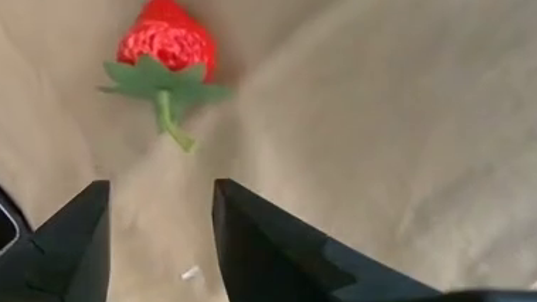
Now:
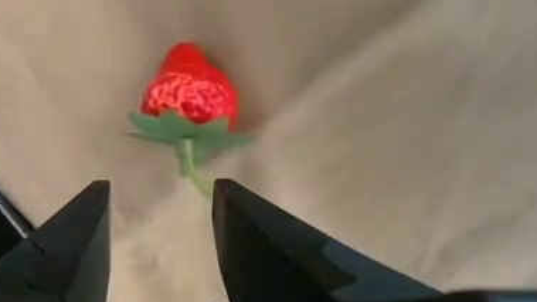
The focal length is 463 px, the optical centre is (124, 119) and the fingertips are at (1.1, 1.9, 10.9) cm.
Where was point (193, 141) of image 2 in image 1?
[170, 94]
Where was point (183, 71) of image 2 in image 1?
[159, 19]
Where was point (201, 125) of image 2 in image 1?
[178, 72]
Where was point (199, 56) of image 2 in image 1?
[175, 7]
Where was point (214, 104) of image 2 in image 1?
[191, 52]
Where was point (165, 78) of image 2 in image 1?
[140, 27]
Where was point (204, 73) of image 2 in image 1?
[180, 21]
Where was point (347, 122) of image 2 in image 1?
[326, 75]
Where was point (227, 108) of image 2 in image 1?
[204, 57]
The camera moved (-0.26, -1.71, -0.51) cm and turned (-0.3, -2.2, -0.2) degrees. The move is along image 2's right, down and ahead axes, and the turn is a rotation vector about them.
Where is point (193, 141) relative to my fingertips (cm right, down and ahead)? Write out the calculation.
Match in image 1: (170, 94)
Lens distortion: small
Corrected for the turn = (170, 94) rotated by (0.3, 2.2, 0.2) degrees = (188, 92)
Shift in y = 92 - 141 = -49 px
Pixels from centre = 92 - 119 = -27 px
Depth = (focal length * move down - pixels from centre * move ahead) / shift = (463 * (-1.71) - (-27) * (-0.51)) / (-49) = (-791.73 - 13.77) / (-49) = -805.5 / (-49) = 16.4 cm
Right of the camera = (x - centre x) * depth / focal length = (193 - 124) * 16.4 / 463 = 2.4 cm
Down from the camera = (y - centre y) * depth / focal length = (141 - 119) * 16.4 / 463 = 0.8 cm
From the fingertips = (right, down, depth) - fingertips = (2.4, 0.8, 16.4) - (1.1, 1.9, 10.9) = (1.3, -1.1, 5.5) cm
Would the fingertips close on that exact spot? no
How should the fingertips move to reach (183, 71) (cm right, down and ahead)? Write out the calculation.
Match in image 1: (159, 19)
Lens distortion: small
Corrected for the turn = (159, 19) rotated by (0.3, 2.2, 0.2) degrees = (177, 16)
Shift in y = 16 - 71 = -55 px
Pixels from centre = 16 - 119 = -103 px
Depth = (focal length * move down - pixels from centre * move ahead) / shift = (463 * (-1.71) - (-103) * (-0.51)) / (-55) = (-791.73 - 52.53) / (-55) = -844.26 / (-55) = 15.4 cm
Right of the camera = (x - centre x) * depth / focal length = (183 - 124) * 15.4 / 463 = 2.0 cm
Down from the camera = (y - centre y) * depth / focal length = (71 - 119) * 15.4 / 463 = -1.6 cm
From the fingertips = (right, down, depth) - fingertips = (2.0, -1.6, 15.4) - (1.1, 1.9, 10.9) = (0.9, -3.5, 4.5) cm
Would the fingertips close on that exact spot? no
